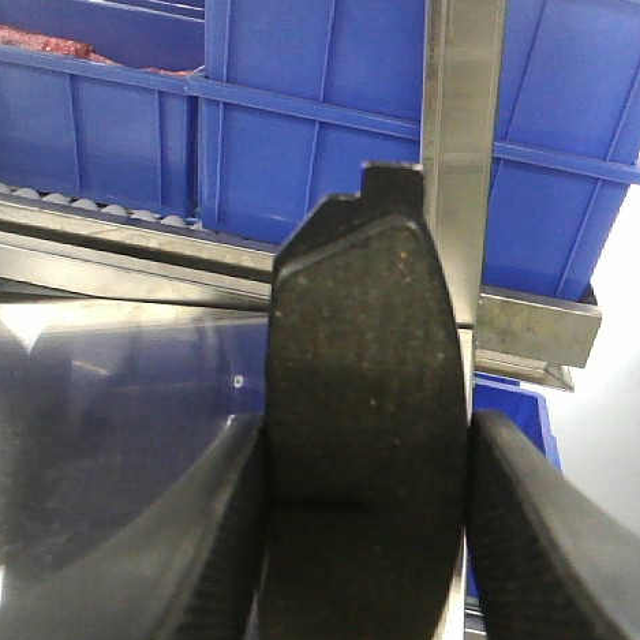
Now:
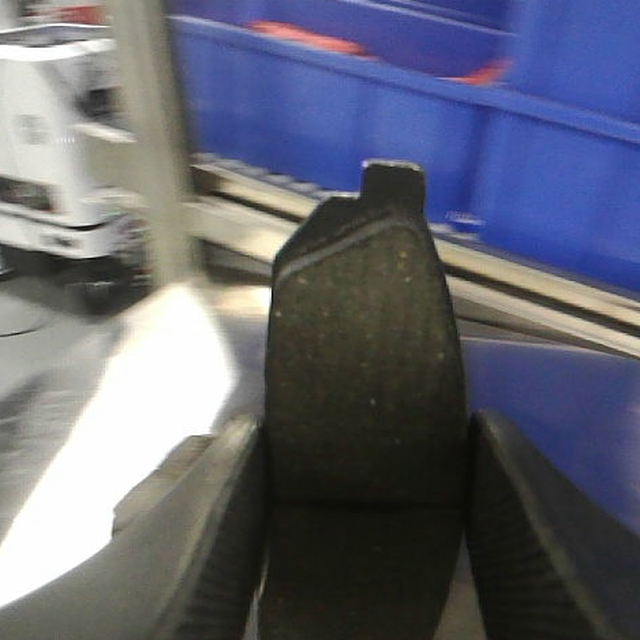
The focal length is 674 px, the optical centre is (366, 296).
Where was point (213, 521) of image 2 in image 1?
on the gripper
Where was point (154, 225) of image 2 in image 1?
out of view
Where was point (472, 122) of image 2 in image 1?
[188, 113]
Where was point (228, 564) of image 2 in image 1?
on the gripper
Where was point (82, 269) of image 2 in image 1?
out of view
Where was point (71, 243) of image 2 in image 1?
out of view
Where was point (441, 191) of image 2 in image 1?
[169, 183]
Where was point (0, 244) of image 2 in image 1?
out of view
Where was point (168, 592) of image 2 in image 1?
on the gripper
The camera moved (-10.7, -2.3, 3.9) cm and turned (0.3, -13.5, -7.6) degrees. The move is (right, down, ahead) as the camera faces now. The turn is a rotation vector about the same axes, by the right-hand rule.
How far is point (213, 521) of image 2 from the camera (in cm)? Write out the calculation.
Same point in image 1: it moves with the camera, so can't triangulate
Depth ≈ 8.3 cm
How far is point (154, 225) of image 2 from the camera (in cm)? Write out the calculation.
Same point in image 1: out of view, so can't triangulate
Depth ≈ 78.9 cm
